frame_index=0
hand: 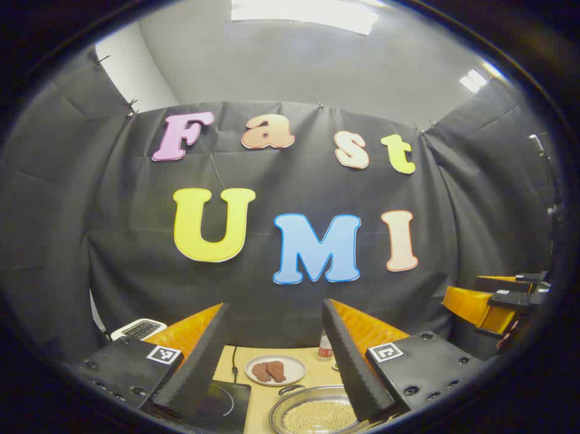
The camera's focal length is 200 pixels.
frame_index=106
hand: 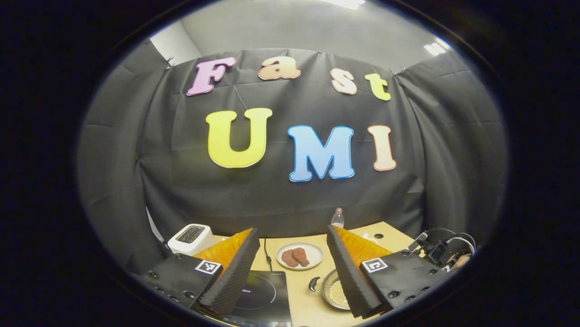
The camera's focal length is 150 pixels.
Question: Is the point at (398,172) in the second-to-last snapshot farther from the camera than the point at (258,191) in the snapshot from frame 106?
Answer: Yes.

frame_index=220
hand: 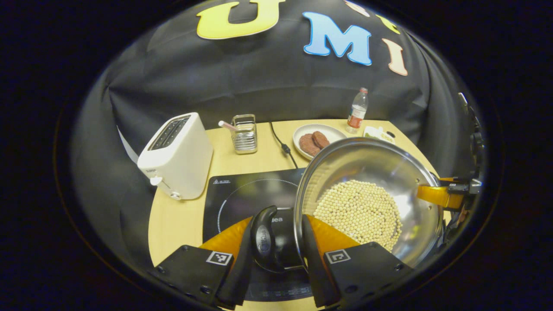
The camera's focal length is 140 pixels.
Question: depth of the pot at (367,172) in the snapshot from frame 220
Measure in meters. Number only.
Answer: 0.221

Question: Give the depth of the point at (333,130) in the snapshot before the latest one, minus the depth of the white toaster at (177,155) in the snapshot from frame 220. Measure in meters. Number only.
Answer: 0.494

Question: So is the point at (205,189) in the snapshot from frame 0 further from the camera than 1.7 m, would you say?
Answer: No.

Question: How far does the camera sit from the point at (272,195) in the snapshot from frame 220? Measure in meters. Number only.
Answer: 0.287

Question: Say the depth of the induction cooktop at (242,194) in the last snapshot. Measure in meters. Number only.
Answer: 0.289

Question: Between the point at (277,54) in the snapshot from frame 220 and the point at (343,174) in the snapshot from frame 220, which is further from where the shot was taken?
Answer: point at (277,54) in the snapshot from frame 220

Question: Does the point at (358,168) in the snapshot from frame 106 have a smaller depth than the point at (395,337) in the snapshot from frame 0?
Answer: No.

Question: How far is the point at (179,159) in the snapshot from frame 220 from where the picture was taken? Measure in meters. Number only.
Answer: 0.245

